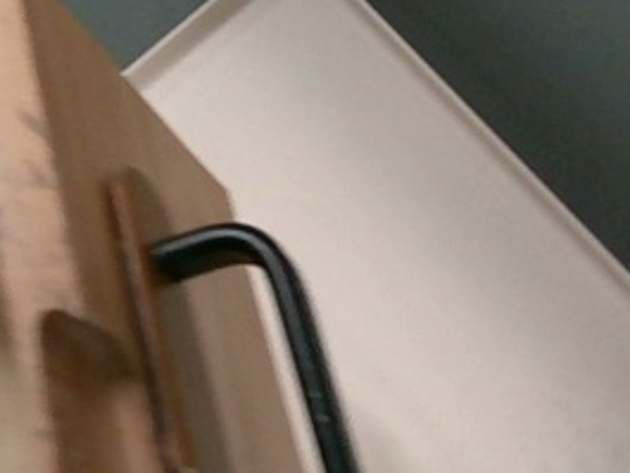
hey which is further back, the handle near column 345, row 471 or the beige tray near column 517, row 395 beige tray
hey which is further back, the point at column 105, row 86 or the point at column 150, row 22 point at column 150, row 22
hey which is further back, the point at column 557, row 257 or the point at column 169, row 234 point at column 557, row 257
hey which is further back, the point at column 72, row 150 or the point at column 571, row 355 point at column 571, row 355
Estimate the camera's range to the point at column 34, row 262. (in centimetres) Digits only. 18.4
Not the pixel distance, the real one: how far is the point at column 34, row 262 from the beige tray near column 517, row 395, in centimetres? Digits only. 31.0
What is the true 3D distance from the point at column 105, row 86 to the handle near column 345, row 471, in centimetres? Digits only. 11.7
